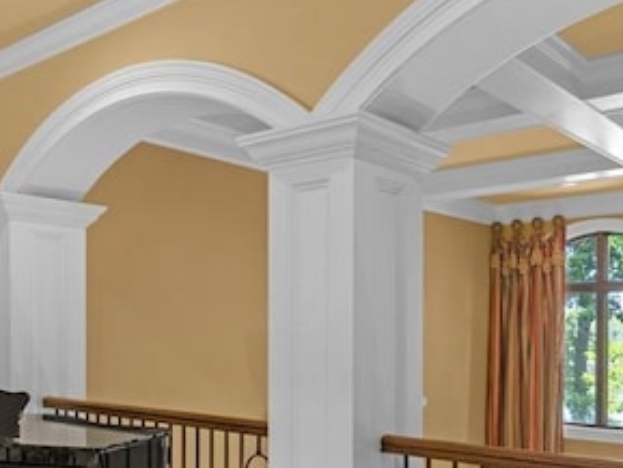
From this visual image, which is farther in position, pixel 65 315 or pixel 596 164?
pixel 596 164

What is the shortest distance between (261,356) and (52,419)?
6.92 ft

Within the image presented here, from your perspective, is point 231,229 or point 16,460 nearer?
point 16,460

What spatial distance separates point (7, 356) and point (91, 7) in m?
1.89

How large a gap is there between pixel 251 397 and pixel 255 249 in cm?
106

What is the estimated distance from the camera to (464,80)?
2.73m

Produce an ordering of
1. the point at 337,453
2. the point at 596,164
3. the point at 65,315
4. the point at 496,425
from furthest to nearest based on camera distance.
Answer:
the point at 496,425 > the point at 596,164 > the point at 65,315 > the point at 337,453

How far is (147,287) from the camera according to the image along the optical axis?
16.4ft

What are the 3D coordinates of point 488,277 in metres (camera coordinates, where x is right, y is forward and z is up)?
(1.73, 7.37, -0.43)

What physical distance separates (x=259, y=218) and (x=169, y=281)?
0.86 meters

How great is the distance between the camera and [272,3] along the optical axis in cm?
303

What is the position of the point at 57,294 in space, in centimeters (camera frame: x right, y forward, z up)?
(-139, 442, -35)

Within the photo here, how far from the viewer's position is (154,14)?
3.51 m

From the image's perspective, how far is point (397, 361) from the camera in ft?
9.00

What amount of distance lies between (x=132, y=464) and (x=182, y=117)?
1.67 meters

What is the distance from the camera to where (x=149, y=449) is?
9.67ft

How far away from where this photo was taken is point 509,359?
22.8 ft

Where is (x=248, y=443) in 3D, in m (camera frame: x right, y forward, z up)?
(-0.42, 5.15, -1.43)

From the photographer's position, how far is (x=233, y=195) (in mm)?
5515

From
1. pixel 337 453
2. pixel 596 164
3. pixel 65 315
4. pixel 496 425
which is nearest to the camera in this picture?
pixel 337 453

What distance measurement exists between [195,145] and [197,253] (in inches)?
27.6

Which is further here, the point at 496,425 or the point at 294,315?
the point at 496,425

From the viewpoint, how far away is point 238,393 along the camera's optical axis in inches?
210
